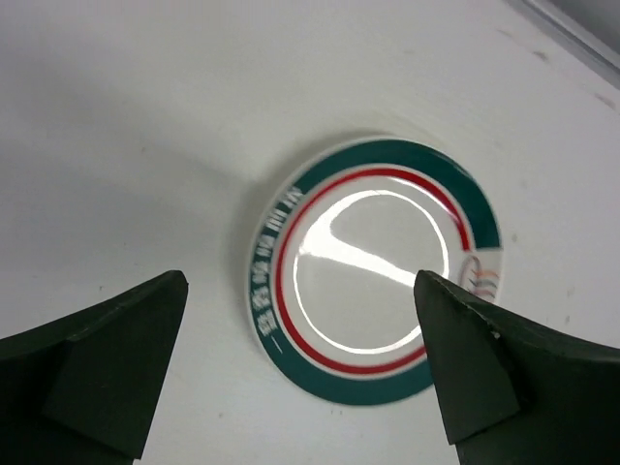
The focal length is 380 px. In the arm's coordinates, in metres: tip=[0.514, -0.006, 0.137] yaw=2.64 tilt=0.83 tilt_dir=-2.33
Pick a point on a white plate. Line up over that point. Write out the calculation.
White plate: at (380, 210)
Spot straight below the gripper: (260, 249)
Gap right in the image ≈ 0.087 m
Gap up in the image ≈ 0.025 m
Image right, in the arm's axes = (cos(yaw), sin(yaw)) = (cos(2.64), sin(2.64)) = (-0.877, 0.481)
Image up, in the arm's axes = (-sin(yaw), cos(yaw)) = (-0.481, -0.877)
Move = gap right × image right + gap up × image up = 0.087 × (-0.877, 0.481) + 0.025 × (-0.481, -0.877) = (-0.088, 0.020) m
Goal = tip + move = (0.514, -0.006) + (-0.088, 0.020) = (0.426, 0.014) m
Distance to move = √((-0.088)² + 0.020²) = 0.090 m
Lined up to begin with (within 0.02 m)? 0.090 ≥ 0.02, so no
